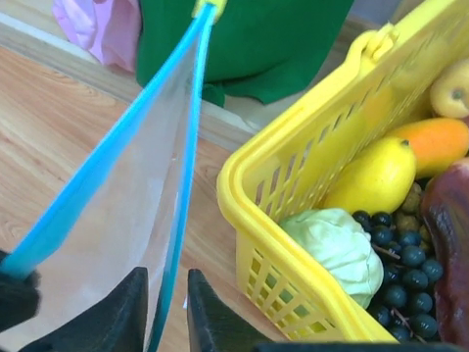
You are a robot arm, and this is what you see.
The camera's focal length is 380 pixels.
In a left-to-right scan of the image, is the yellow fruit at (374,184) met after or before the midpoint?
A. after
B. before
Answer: A. after
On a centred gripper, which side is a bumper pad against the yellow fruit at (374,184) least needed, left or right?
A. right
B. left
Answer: B. left
